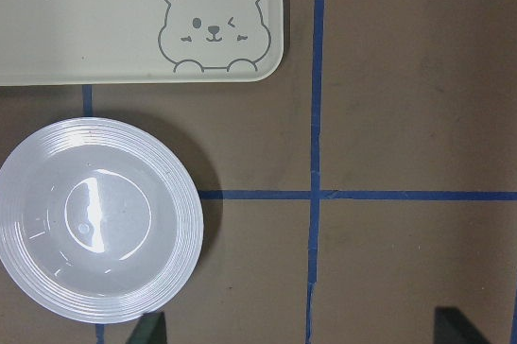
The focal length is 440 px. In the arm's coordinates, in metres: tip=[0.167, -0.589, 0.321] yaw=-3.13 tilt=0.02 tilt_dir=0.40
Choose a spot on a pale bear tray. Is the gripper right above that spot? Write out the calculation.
Pale bear tray: at (61, 8)
Where the gripper would land: (282, 184)
Gap right in the image ≈ -0.224 m
Gap up in the image ≈ 0.189 m
Image right, in the arm's axes = (cos(yaw), sin(yaw)) = (cos(-3.13), sin(-3.13)) = (-1.000, -0.012)
Image up, in the arm's axes = (-sin(yaw), cos(yaw)) = (0.012, -1.000)
Move = gap right * image right + gap up * image up = -0.224 * (-1.000, -0.012) + 0.189 * (0.012, -1.000) = (0.226, -0.186) m
Target = tip + move = (0.167, -0.589) + (0.226, -0.186) = (0.393, -0.775) m
Length of the move = sqrt(0.226^2 + (-0.186)^2) = 0.293 m
Lined up (within 0.02 m)? 0.293 >= 0.02, so no
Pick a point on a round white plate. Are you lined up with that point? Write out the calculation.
Round white plate: at (97, 226)
Where the gripper would land: (282, 184)
Gap right in the image ≈ -0.206 m
Gap up in the image ≈ -0.044 m
Image right, in the arm's axes = (cos(yaw), sin(yaw)) = (cos(-3.13), sin(-3.13)) = (-1.000, -0.012)
Image up, in the arm's axes = (-sin(yaw), cos(yaw)) = (0.012, -1.000)
Move = gap right * image right + gap up * image up = -0.206 * (-1.000, -0.012) + (-0.044) * (0.012, -1.000) = (0.205, 0.046) m
Target = tip + move = (0.167, -0.589) + (0.205, 0.046) = (0.372, -0.543) m
Length of the move = sqrt(0.205^2 + 0.046^2) = 0.210 m
Lined up (within 0.02 m)? 0.210 >= 0.02, so no
